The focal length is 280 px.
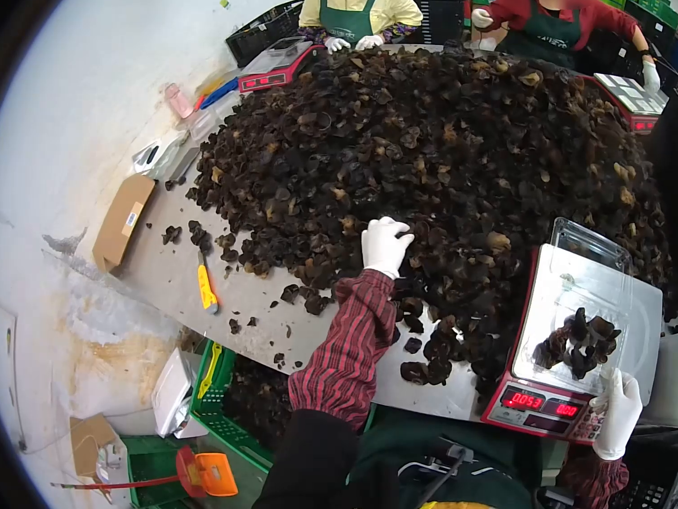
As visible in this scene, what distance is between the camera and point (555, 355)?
0.901 ft

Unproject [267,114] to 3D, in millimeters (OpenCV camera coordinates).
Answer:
(-199, -354, 632)

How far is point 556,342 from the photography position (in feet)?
0.910

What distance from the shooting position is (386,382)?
1.489 ft

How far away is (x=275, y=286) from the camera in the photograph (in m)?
0.589

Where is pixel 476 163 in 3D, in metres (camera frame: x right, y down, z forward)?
(0.265, -0.184, 0.476)

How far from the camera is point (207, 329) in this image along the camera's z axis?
61.6 cm

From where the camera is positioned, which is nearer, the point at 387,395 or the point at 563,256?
the point at 563,256

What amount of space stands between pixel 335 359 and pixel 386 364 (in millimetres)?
153

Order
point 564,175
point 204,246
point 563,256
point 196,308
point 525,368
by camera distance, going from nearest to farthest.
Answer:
1. point 525,368
2. point 563,256
3. point 564,175
4. point 196,308
5. point 204,246

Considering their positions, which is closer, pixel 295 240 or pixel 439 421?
pixel 439 421

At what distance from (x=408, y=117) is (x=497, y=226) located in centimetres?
29.5

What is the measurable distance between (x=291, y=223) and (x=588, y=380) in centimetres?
63.4

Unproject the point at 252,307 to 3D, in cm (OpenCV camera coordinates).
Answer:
(-19.6, 11.5, 59.0)

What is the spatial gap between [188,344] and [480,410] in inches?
70.72

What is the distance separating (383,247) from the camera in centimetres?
44.2

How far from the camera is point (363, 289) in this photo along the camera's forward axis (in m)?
0.392

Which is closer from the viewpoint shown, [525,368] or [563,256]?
[525,368]

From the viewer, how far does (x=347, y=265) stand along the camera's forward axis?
53.6 centimetres

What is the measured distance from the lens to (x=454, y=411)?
1.277 feet

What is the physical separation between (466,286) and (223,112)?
1.173 m

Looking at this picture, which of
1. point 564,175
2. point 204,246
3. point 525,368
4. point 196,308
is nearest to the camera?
point 525,368

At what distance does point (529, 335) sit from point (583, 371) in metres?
0.107
